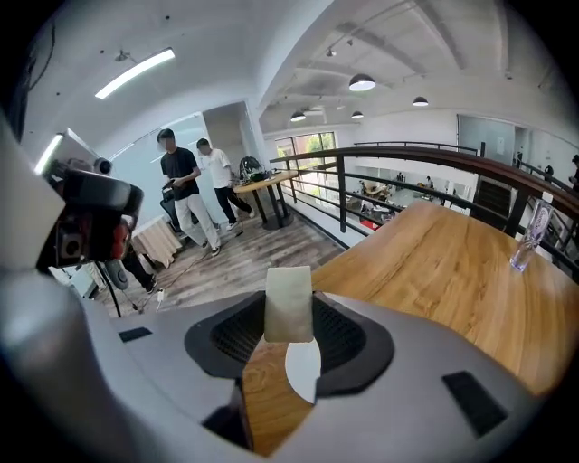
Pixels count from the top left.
What's the camera's distance to the railing near (407, 156), in metres?

0.60 meters, roughly.

Report the depth value at pixel (340, 243). (Unit: metres)

Its depth is about 1.45 meters.

What's the camera's distance to pixel (320, 121), in metres?

Roughly 4.80 meters from the viewpoint.

Which is further into the scene, pixel (284, 284) or pixel (181, 274)?

Pixel (181, 274), it's more distant.

Between pixel (249, 278) and pixel (206, 118), which is at greater depth?

I'd go with pixel (206, 118).

From where this photo was taken, how far away is pixel (294, 345), in metres?

I'd estimate 0.20 meters.

How distant is pixel (340, 243) from the railing near (407, 156), in metres?

They're about 1.04 meters apart.

